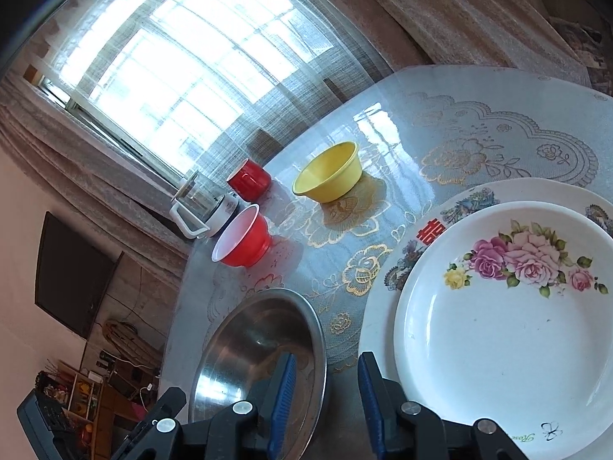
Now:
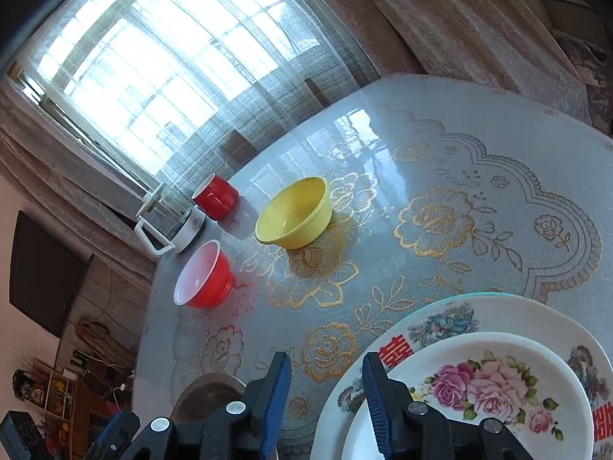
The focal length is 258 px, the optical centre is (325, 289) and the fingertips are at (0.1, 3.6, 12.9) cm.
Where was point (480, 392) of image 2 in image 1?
[517, 261]
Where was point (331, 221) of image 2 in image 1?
[361, 176]
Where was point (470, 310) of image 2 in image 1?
[491, 192]
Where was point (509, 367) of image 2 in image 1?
[537, 235]
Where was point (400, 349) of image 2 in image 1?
[437, 230]
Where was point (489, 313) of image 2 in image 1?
[508, 194]
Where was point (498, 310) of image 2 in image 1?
[515, 191]
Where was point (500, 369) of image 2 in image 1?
[529, 239]
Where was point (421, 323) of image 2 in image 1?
[451, 208]
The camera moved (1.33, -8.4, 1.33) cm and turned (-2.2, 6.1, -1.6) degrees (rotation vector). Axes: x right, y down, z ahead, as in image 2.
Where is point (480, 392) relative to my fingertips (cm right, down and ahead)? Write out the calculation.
Same point in image 1: (517, 261)
Lens distortion: too large to triangulate
Estimated depth ≈ 13.0 cm
Right of the camera ≈ 9.6 cm
Down from the camera ≈ 6.4 cm
From the fingertips = (right, down, depth) − fingertips = (9.6, 6.4, 13.0) − (0.1, 3.6, 12.9) = (9.5, 2.8, 0.1) cm
Between the fingers? no
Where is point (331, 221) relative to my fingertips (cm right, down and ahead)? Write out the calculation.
Same point in image 1: (361, 176)
Lens distortion: too large to triangulate
Estimated depth ≈ 32.2 cm
Right of the camera ≈ 0.7 cm
Down from the camera ≈ -8.7 cm
From the fingertips = (right, down, depth) − fingertips = (0.7, -8.7, 32.2) − (0.1, 3.6, 12.9) = (0.6, -12.3, 19.3) cm
Between the fingers? no
